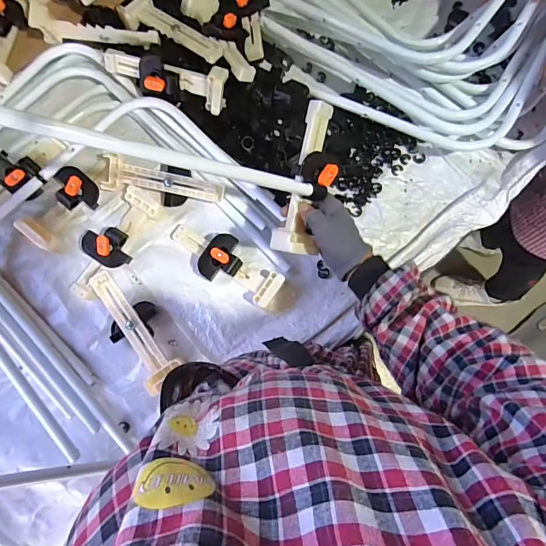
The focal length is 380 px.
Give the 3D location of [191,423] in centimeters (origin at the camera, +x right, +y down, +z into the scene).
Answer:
(-5.0, 9.3, 23.5)

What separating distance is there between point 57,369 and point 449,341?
1.821 feet

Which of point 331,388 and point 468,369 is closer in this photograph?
point 331,388

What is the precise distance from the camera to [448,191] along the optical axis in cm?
66.9

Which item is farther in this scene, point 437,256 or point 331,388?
point 437,256

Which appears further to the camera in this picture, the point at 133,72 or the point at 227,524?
the point at 133,72

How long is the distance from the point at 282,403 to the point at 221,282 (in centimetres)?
42.8

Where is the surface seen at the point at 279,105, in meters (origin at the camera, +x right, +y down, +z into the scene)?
(0.012, -0.297, 0.677)

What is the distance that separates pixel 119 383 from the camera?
596mm

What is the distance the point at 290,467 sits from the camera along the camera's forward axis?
7.27 inches

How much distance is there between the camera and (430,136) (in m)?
0.678

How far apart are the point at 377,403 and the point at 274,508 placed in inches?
3.62

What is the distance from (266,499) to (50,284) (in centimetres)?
58.6

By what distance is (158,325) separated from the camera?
0.618 meters

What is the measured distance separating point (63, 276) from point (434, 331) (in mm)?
570

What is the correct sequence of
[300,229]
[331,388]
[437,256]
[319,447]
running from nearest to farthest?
1. [319,447]
2. [331,388]
3. [300,229]
4. [437,256]

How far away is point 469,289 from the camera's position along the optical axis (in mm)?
1288

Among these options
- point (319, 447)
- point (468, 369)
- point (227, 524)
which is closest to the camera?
point (227, 524)

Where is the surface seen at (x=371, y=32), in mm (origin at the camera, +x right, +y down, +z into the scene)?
(168, -409, 646)

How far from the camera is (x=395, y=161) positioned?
0.675 meters

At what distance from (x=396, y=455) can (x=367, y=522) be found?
0.040 metres

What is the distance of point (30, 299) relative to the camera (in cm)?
62.5

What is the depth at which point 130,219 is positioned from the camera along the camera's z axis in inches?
25.33
